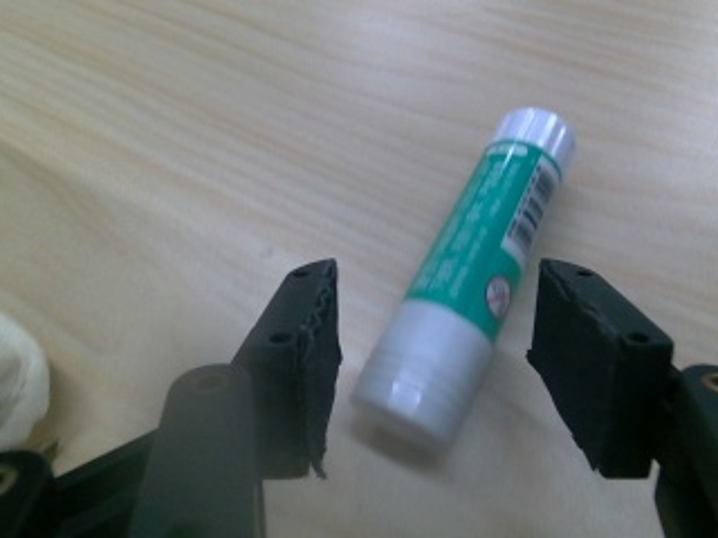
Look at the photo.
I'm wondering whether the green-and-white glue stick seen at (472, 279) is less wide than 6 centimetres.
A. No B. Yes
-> B
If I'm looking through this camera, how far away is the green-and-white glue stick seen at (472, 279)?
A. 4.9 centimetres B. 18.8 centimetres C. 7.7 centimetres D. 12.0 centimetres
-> D
